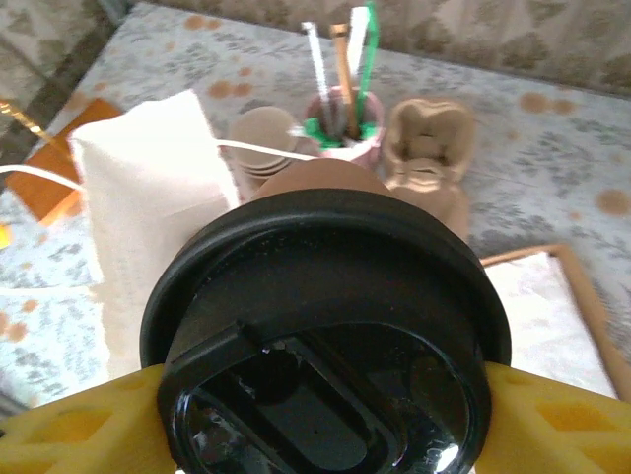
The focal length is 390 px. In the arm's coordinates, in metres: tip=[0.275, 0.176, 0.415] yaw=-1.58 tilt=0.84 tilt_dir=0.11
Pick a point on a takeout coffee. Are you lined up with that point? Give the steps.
Takeout coffee: pixel (325, 326)
Spot straight below the gripper: (323, 383)
Error right in the image: about 0.005 m
Error up in the image: about 0.008 m
Image right, in the arm's axes = (cos(yaw), sin(yaw)) = (cos(-1.58), sin(-1.58)) = (-0.009, -1.000)
Image up, in the arm's axes = (-sin(yaw), cos(yaw)) = (1.000, -0.009)
Move = error right * image right + error up * image up = 0.005 * (-0.009, -1.000) + 0.008 * (1.000, -0.009) = (0.008, -0.005) m
New position = tip + move = (0.275, 0.176) + (0.008, -0.005) = (0.283, 0.171) m
Distance to move = sqrt(0.008^2 + (-0.005)^2) = 0.009 m
Lined up (within 0.02 m)? 0.009 < 0.02, so yes
